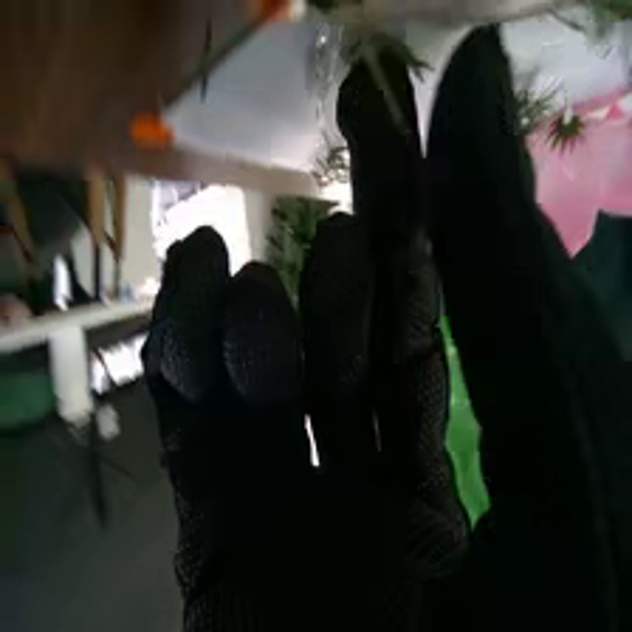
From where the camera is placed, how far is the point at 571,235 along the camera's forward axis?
0.593ft

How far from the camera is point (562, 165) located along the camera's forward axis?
0.183m

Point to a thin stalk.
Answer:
[385,88]

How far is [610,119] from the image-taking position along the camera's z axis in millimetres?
177

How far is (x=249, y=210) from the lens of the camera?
105.42 inches

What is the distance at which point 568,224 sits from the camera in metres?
0.182

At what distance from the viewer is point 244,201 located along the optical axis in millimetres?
2623
